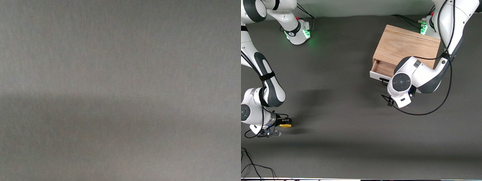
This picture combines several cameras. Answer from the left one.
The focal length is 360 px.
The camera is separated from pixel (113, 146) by 6.9in.
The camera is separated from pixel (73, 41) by 6.8in.
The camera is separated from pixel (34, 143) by 6.9in.
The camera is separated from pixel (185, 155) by 6.8in.
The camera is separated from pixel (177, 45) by 6.7in.
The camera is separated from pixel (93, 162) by 6.9in.
